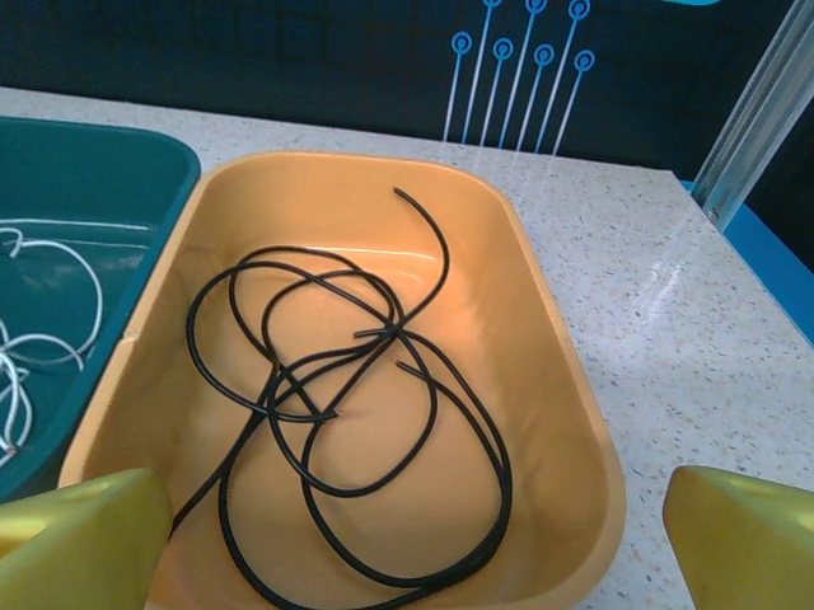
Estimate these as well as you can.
Operator: Starting from the current fingertip position, how should the arm move in the gripper frame to reach the deep teal plastic tray at pixel (x=99, y=189)? Measure in centimetres.
Robot: Left by 18.7 cm, up by 0.6 cm, forward by 22.6 cm
Operator: How far does the orange tray at pixel (x=154, y=416) lie from the point of view of this shot? Measure in centimetres.
Robot: 18.2 cm
Operator: Please say if the orange tray at pixel (x=154, y=416) is on the left or right of the tool.
Robot: Left
